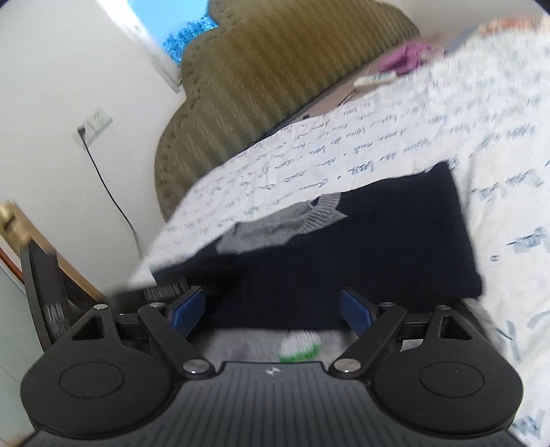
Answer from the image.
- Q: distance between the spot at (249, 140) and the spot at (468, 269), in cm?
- about 102.3 cm
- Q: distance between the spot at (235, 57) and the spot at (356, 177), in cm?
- about 94.1 cm
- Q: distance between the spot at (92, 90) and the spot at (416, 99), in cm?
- about 115.2 cm
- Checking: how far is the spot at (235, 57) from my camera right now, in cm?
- about 92.1 cm
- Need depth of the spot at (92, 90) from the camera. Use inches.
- about 30.4 in
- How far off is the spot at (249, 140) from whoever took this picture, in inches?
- about 41.1 in
